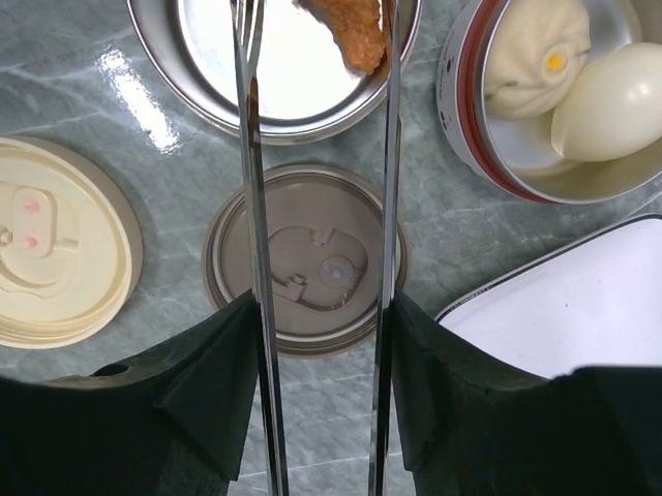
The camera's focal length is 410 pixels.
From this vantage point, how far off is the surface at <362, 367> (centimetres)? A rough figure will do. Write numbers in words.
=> Twenty-seven centimetres
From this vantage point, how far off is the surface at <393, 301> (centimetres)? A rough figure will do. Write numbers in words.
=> Thirteen centimetres
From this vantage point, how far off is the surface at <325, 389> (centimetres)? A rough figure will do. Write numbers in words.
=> Twenty-eight centimetres
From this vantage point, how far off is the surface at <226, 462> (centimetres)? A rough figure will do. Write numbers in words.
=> Ten centimetres
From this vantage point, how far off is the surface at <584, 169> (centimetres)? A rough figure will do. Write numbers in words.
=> Twenty-one centimetres
